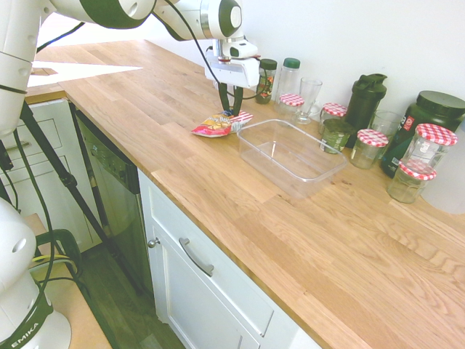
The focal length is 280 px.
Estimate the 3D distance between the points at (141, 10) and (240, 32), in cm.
47.7
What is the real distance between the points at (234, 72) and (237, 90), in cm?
5.2
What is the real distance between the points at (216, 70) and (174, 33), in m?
0.179
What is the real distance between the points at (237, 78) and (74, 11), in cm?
50.6
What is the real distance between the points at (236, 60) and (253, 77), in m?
0.063
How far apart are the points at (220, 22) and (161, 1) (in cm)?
17.7
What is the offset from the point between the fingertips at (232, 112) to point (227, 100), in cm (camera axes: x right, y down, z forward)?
-1.6, -3.7, 0.0
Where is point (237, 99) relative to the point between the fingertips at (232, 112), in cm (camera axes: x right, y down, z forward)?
1.5, -2.4, -5.9
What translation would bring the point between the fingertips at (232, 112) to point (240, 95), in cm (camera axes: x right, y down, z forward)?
2.6, -3.7, -5.8
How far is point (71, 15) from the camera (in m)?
0.343
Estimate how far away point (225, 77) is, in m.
0.820
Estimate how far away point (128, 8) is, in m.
0.313
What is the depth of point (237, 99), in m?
0.831
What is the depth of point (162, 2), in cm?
50.1
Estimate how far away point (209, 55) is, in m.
0.835
